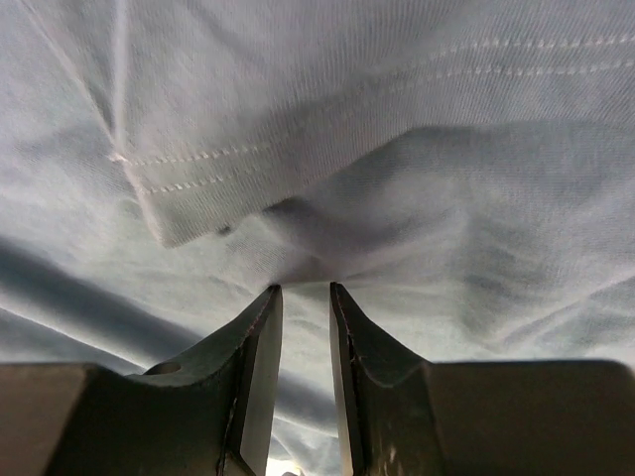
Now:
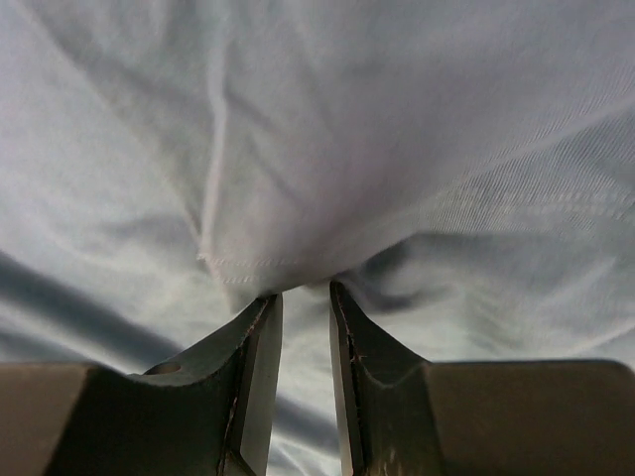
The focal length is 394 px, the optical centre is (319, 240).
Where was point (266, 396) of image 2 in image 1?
on the gripper
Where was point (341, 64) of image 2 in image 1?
out of view
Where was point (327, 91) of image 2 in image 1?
out of view
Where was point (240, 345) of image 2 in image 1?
on the gripper
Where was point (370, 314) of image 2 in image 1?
[350, 253]
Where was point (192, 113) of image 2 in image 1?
out of view
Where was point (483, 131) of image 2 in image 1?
out of view
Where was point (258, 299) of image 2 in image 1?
on the gripper
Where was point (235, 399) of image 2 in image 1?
on the gripper
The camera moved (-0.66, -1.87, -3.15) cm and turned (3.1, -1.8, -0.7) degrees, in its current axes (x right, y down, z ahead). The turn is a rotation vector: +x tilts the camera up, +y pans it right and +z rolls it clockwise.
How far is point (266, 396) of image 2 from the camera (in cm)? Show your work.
In image 1: it moves with the camera, so can't triangulate
Estimated depth ≈ 11.1 cm
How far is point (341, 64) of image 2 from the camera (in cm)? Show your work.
In image 1: out of view, so can't triangulate
Estimated depth ≈ 10.2 cm
